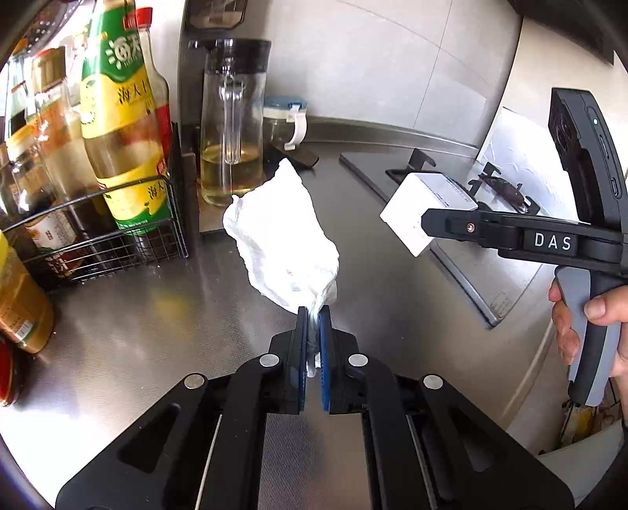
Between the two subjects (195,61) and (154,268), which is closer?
(154,268)

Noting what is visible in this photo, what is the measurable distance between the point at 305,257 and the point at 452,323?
0.631ft

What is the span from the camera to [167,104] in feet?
0.608

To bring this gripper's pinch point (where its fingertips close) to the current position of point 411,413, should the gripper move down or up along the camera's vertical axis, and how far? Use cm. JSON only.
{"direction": "down", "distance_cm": 1.8}

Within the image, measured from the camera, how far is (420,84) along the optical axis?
1.609 feet

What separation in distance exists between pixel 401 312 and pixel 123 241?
282 mm

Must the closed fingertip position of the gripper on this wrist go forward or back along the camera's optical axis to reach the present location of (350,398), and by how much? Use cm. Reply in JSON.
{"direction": "back", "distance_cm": 6.5}

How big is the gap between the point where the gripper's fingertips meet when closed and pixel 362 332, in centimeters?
9.0

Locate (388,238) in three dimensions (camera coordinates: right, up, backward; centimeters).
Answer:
(9.6, 1.8, -30.1)

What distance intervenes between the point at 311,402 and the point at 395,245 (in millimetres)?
211

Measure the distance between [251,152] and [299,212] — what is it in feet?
0.498

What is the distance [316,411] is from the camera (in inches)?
5.84

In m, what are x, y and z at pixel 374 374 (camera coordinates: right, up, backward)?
(0.020, -0.040, -0.071)

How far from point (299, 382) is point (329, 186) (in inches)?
12.78

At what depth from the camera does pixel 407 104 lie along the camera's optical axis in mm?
534

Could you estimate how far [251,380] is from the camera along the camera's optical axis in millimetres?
68

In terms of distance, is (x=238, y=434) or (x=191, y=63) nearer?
(x=238, y=434)

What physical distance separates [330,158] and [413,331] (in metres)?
0.352

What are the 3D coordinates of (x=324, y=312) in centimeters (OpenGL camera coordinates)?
(0.5, -2.9, -11.3)

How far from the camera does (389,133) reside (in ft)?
1.836

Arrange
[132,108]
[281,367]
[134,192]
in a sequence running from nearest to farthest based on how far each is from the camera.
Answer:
[281,367], [132,108], [134,192]

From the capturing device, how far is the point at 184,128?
340mm

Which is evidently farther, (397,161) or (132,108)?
(397,161)

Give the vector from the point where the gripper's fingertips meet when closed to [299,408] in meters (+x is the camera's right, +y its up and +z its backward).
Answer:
(-0.005, -0.016, 0.064)

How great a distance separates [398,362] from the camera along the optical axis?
0.186 m

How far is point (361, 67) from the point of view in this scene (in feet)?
1.353

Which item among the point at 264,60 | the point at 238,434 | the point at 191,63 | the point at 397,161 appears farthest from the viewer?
the point at 397,161
